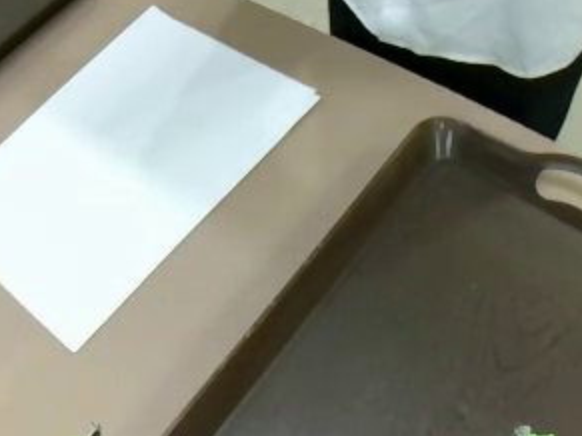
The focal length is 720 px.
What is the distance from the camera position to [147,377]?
500 millimetres

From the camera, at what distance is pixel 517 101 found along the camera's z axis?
81.1 cm

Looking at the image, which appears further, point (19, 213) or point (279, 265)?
point (19, 213)

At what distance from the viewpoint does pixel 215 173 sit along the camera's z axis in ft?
1.927

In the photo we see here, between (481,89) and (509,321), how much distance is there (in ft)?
1.360

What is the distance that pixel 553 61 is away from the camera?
69.5cm

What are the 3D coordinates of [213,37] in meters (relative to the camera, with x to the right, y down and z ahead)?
(-0.075, -0.173, 0.673)

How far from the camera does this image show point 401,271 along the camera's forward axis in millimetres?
516

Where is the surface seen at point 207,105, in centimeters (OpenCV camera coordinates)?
(-7.4, -10.0, 62.8)

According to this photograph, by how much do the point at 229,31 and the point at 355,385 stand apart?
36.8cm

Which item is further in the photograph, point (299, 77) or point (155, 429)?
point (299, 77)

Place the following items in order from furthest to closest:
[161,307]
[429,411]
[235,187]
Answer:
[235,187]
[161,307]
[429,411]

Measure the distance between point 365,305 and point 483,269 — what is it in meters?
0.090

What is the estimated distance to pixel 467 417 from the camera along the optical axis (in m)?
0.453

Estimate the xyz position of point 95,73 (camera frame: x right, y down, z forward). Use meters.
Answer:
(-0.188, -0.139, 0.667)

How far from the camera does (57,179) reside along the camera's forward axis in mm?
604

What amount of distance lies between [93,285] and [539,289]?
0.335m

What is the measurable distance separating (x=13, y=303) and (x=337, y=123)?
0.997ft

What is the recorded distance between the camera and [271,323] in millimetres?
489

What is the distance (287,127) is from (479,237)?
188 mm

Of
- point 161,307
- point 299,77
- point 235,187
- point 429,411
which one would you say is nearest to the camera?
point 429,411

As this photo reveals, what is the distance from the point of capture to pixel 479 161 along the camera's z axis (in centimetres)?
55.2

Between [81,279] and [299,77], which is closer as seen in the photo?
[81,279]
